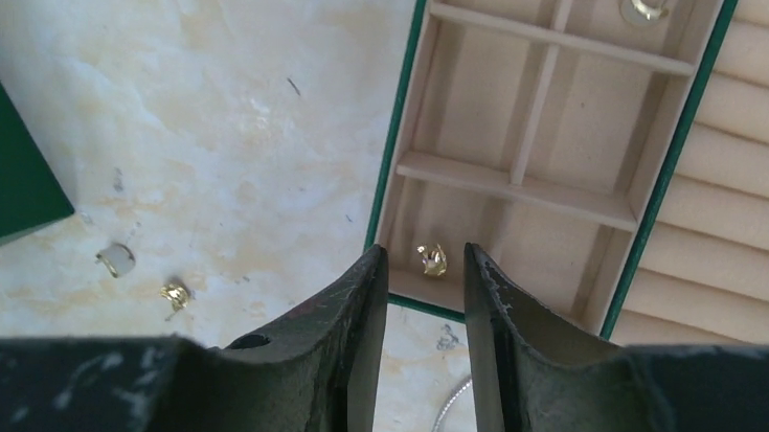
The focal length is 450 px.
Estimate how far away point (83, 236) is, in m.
0.20
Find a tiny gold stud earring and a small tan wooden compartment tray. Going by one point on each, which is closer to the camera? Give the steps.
Tiny gold stud earring: pixel (432, 251), depth: about 17.4 cm
Small tan wooden compartment tray: pixel (546, 88), depth: about 14.6 cm
Compare the depths: 14.6 < 17.4
Closer to the camera: small tan wooden compartment tray
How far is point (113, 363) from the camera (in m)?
0.03
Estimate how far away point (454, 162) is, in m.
0.16
